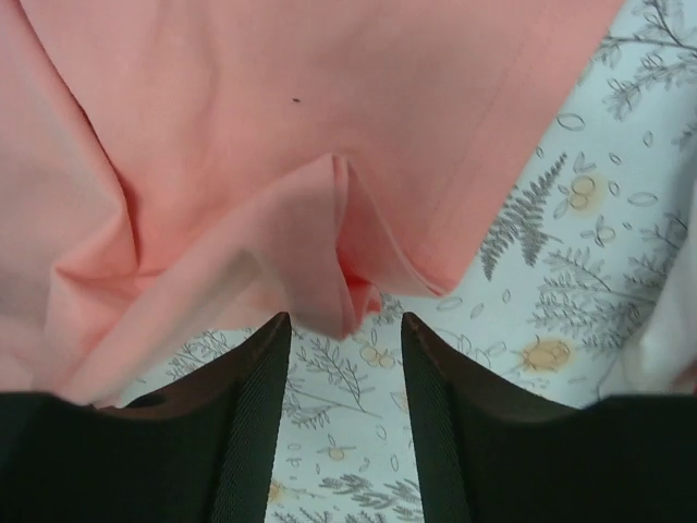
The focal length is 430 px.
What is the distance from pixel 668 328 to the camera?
16.4 cm

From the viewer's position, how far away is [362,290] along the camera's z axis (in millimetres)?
186

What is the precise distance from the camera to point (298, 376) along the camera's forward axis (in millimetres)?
233

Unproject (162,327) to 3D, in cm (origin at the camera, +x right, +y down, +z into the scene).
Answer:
(-7.5, 2.4, 17.1)

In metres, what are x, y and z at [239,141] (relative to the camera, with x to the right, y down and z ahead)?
(-0.047, -0.054, 0.184)

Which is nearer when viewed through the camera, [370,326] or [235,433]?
[235,433]

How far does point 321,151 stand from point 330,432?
15.9 cm

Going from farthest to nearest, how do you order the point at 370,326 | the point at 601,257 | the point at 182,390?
1. the point at 370,326
2. the point at 601,257
3. the point at 182,390

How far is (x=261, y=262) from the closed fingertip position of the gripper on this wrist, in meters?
0.041

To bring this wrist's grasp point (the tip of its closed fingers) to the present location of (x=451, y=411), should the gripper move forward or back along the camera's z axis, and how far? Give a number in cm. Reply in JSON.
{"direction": "back", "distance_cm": 7.2}

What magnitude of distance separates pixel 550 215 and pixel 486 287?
42 millimetres

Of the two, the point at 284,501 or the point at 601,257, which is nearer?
the point at 601,257

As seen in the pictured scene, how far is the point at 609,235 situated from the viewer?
0.180 metres

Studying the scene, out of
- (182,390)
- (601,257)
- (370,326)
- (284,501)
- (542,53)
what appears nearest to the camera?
(182,390)

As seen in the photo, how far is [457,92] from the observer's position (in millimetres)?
165

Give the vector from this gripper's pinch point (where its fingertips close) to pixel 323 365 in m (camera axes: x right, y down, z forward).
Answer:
(-0.012, 0.034, 0.079)

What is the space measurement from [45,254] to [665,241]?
0.295m

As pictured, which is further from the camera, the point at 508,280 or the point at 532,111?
the point at 508,280

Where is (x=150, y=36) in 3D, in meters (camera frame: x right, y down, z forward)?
(-0.080, -0.093, 0.170)

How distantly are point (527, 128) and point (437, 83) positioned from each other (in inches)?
1.56

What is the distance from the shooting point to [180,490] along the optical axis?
0.060 metres

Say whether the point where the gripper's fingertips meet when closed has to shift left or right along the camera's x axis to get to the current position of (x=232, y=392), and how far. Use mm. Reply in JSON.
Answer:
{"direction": "left", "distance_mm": 21}

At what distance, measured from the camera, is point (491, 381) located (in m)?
0.086

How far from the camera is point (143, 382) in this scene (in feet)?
0.817

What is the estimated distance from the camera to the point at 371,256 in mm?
179

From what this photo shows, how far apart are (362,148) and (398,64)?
0.035m

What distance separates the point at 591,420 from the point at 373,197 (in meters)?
0.153
